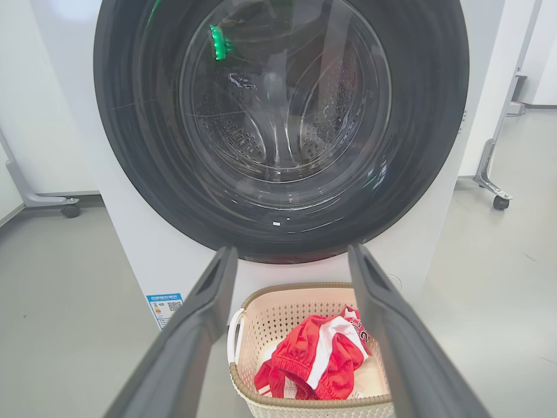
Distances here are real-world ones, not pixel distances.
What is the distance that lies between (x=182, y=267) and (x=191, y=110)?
288 millimetres

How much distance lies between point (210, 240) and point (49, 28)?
1.112 feet

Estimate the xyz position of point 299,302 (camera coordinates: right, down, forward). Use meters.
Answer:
(0.042, 0.190, 0.568)

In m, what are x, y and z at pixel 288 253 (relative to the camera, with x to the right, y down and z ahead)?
(0.018, 0.075, 0.481)

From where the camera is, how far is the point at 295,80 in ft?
1.408

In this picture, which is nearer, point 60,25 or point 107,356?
point 60,25

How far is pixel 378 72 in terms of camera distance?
1.349 feet

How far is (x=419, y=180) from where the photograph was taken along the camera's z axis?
16.75 inches

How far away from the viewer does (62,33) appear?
356 millimetres

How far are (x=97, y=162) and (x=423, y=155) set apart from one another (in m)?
0.481

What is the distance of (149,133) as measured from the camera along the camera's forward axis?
398 millimetres

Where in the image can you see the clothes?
(316, 359)

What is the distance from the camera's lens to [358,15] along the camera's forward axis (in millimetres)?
374

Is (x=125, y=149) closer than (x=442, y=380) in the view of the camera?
No

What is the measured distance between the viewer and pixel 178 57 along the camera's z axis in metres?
0.386

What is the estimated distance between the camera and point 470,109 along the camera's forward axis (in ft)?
1.390

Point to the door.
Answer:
(282, 116)

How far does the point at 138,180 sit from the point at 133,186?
0.045 metres

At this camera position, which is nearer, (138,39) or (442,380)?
(442,380)
